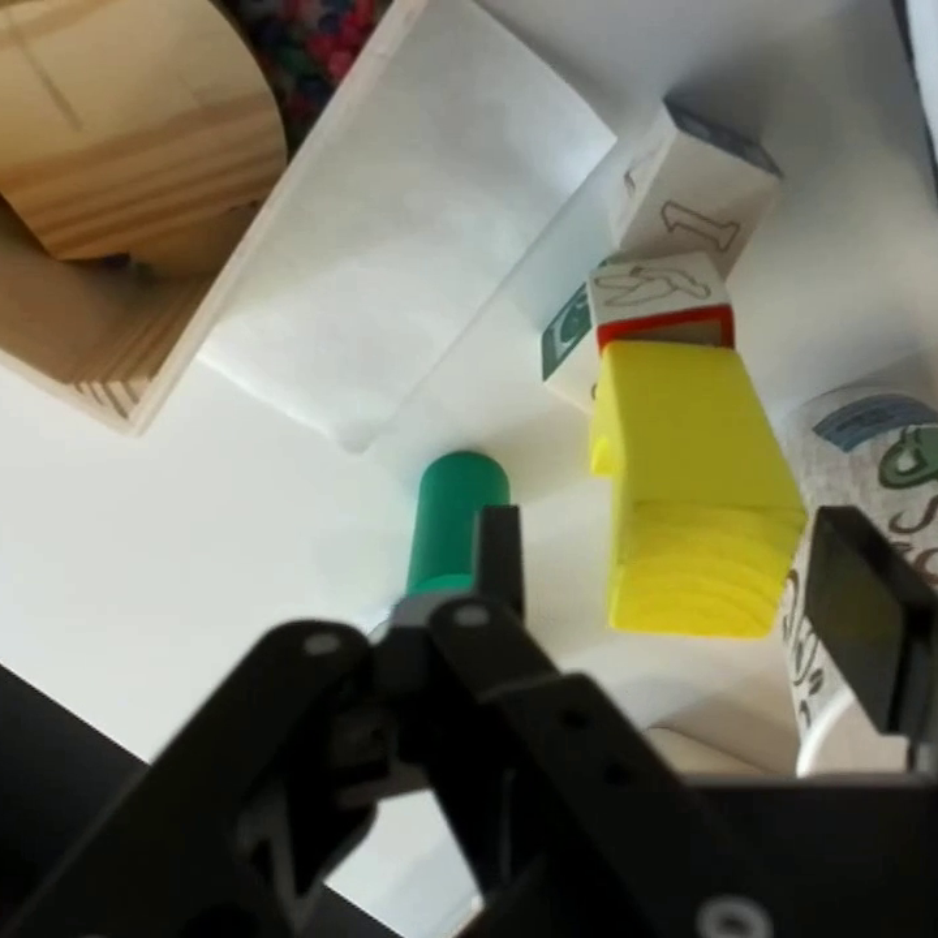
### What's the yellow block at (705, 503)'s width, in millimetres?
31 mm

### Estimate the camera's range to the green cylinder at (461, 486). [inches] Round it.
11 in

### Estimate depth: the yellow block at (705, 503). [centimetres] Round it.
16 cm

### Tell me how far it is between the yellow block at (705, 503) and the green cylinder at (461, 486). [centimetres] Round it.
13 cm

